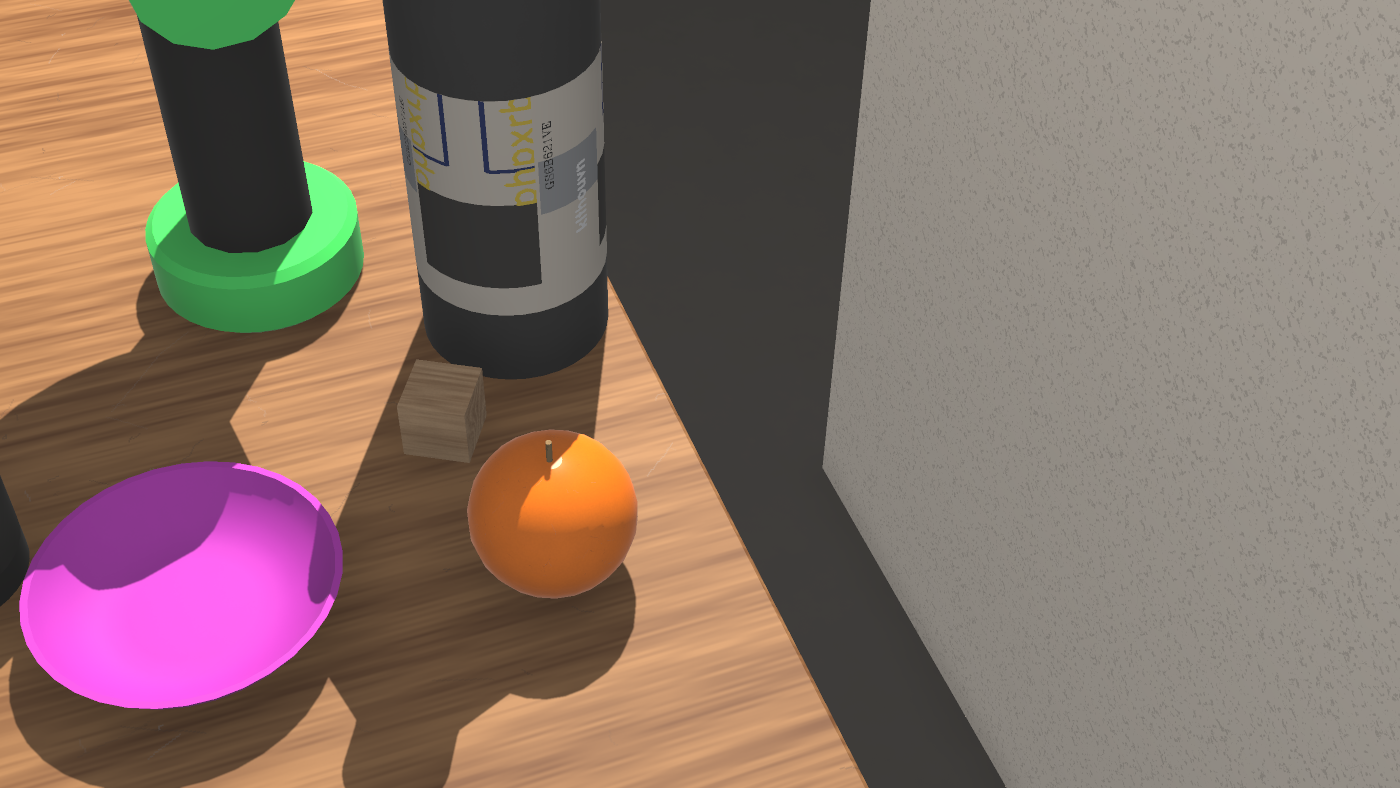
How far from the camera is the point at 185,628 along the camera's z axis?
0.678 meters

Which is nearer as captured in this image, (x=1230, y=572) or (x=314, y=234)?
(x=314, y=234)

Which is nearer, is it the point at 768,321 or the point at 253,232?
the point at 253,232

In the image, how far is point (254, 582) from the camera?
2.279ft

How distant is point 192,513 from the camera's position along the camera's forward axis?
712 mm

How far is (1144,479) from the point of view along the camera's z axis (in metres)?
1.066

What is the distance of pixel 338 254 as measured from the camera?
0.802 metres

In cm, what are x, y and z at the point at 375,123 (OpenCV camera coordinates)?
(-17.6, -14.7, 92.4)

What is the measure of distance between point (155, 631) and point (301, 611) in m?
0.058

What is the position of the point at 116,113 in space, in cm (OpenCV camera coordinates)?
(-31.7, -15.3, 92.6)

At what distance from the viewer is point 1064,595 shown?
1.213 metres

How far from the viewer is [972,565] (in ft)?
4.457

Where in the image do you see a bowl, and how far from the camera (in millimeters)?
(181, 585), 693 millimeters

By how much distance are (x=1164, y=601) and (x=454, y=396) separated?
0.543 m

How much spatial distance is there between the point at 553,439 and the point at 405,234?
0.744 feet

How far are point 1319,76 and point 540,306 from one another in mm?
389

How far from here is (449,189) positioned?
71.4 centimetres

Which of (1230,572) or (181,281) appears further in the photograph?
(1230,572)
